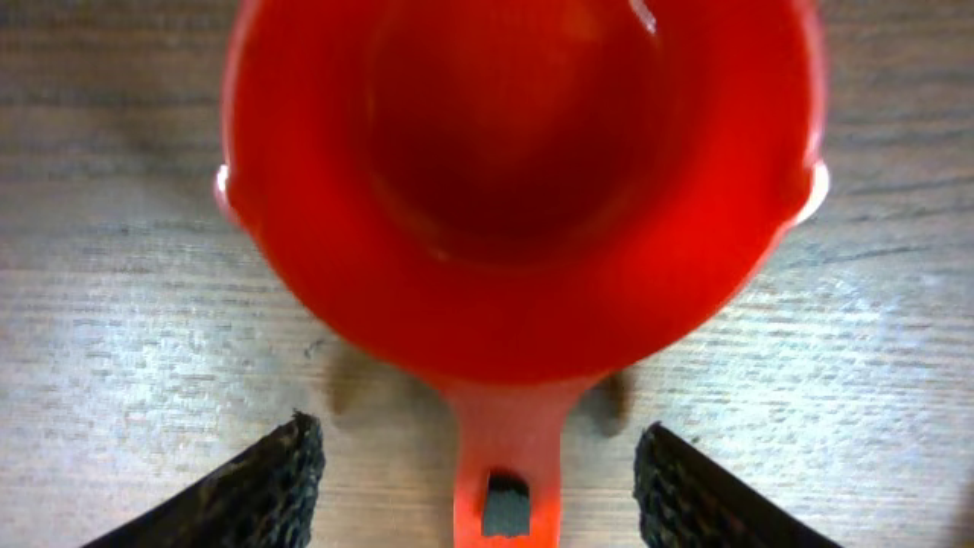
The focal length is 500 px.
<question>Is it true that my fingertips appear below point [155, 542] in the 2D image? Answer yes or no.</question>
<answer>no</answer>
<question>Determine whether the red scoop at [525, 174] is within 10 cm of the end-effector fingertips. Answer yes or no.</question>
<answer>yes</answer>
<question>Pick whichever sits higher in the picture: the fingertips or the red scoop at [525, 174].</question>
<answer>the red scoop at [525, 174]</answer>
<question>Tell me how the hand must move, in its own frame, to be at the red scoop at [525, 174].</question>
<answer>0.7 cm right, 5.2 cm up, 0.6 cm forward</answer>
